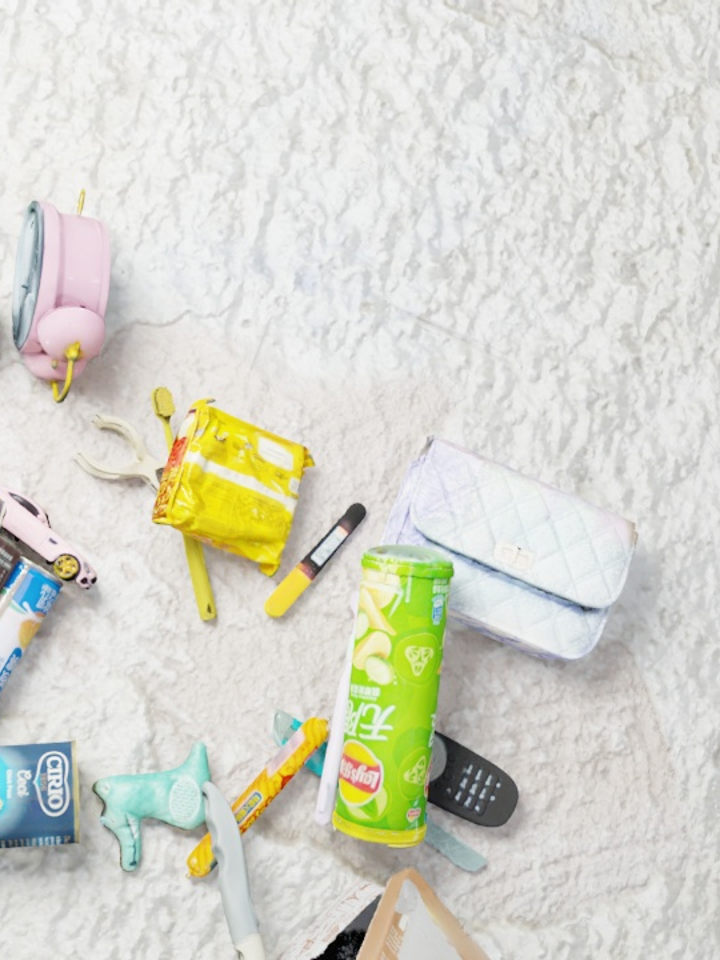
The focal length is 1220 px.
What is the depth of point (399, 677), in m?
0.889
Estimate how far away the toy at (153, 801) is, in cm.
93.9
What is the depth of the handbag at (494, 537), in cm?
99.7
